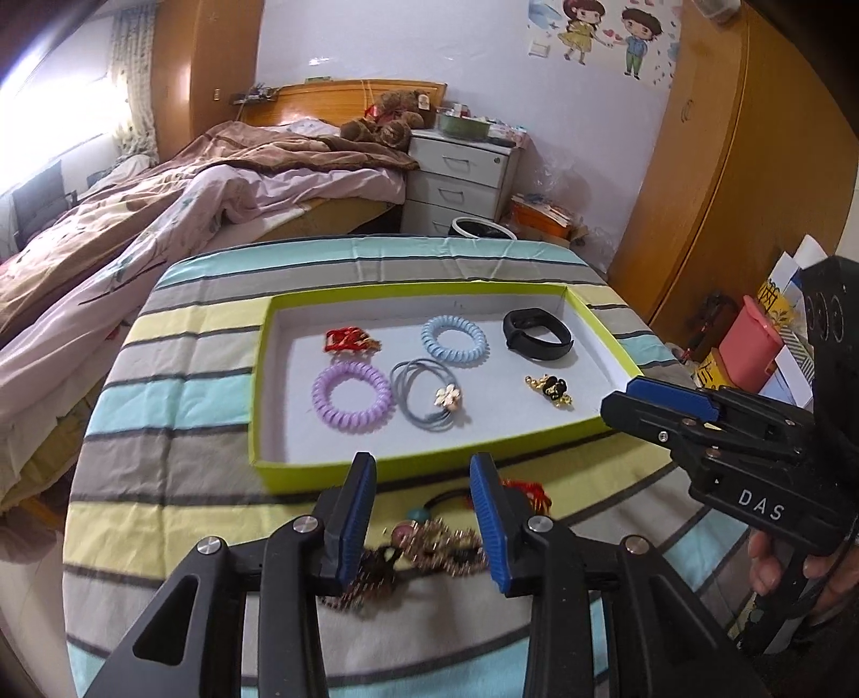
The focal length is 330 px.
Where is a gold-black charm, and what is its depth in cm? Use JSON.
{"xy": [553, 389], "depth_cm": 23.0}
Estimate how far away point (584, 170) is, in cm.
123.4
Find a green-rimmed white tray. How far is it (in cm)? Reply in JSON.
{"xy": [439, 466], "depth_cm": 17.8}
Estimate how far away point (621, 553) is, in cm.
6.1
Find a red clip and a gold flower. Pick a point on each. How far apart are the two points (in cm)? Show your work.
Red clip: pixel (350, 340), depth ≈ 23.0 cm
Gold flower: pixel (448, 397), depth ≈ 20.8 cm
Offset across the image ≈ 7.8 cm
Depth offset = 23.0 - 20.8 = 2.2 cm
Distance = √(offset across the image² + depth offset²) = √(7.8² + 2.2²) = 8.1 cm
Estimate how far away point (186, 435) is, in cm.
17.2
